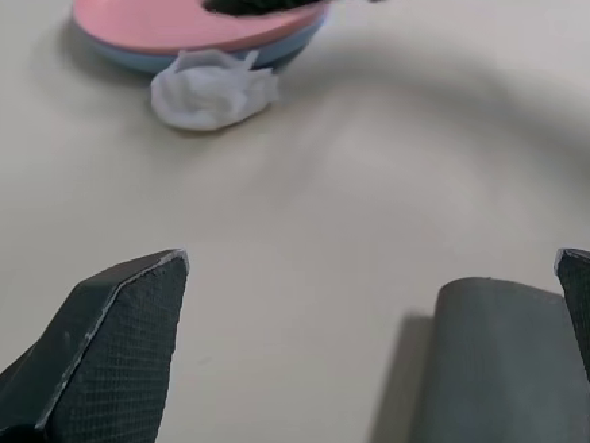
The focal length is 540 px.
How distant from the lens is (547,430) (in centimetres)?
15.7

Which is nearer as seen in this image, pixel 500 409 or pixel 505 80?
pixel 500 409

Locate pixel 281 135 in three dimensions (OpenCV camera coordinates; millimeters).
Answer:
(-7, -50, 315)

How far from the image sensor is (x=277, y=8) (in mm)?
284

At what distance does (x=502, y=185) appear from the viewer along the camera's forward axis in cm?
27.4

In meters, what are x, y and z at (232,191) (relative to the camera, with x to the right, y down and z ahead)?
(-0.032, -0.016, 0.285)

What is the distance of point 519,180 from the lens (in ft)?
0.908

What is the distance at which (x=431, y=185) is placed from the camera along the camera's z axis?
27.7 cm

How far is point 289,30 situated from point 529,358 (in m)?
0.260

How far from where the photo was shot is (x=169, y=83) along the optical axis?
12.69 inches

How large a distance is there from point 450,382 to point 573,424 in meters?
0.038

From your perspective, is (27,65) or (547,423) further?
(27,65)

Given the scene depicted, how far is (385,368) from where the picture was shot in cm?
20.8

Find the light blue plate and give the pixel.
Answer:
(149, 61)

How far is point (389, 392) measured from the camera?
0.658ft

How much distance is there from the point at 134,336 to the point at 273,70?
12.23 inches

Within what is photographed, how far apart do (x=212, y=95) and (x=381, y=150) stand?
10.7 cm

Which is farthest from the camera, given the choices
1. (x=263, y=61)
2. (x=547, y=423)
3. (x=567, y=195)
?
(x=263, y=61)
